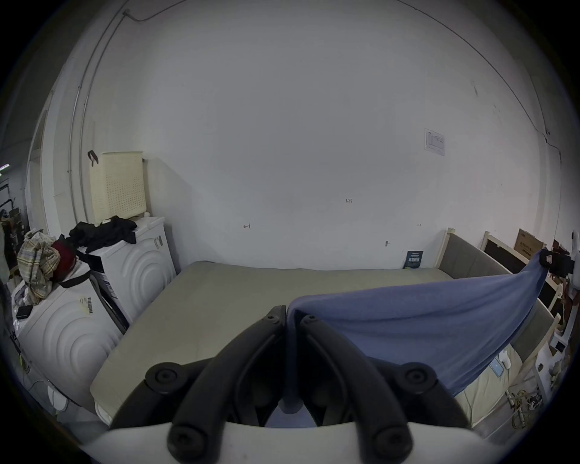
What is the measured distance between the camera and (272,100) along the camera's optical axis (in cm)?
82.1

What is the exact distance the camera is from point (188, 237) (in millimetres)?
1147

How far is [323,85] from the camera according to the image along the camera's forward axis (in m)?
0.772

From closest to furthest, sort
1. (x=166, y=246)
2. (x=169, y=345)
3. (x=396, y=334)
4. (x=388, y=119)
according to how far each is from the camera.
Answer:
(x=396, y=334)
(x=169, y=345)
(x=388, y=119)
(x=166, y=246)

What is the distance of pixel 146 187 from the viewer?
1.011 meters

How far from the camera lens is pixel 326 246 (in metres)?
1.130

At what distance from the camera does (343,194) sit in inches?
39.77

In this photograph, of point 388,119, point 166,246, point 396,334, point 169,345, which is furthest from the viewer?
point 166,246

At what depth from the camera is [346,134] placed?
0.881 metres

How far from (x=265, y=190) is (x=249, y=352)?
39.94 inches

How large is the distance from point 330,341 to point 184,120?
1344 millimetres

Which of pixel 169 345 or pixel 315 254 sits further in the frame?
pixel 315 254

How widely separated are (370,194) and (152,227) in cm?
140.6

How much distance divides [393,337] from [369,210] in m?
1.026

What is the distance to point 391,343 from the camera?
13.2 cm

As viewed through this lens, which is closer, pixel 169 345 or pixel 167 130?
pixel 169 345

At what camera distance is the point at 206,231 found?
1.123 metres

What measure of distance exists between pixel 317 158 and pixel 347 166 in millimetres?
192

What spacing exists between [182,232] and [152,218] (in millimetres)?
262

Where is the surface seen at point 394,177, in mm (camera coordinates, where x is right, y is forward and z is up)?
(684, 954, 360)

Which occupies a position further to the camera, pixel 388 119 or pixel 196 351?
pixel 388 119

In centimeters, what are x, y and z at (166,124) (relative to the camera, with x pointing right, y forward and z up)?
(-87.7, 85.3, 76.7)

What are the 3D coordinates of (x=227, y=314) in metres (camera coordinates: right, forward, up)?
(-0.295, 0.713, -0.384)
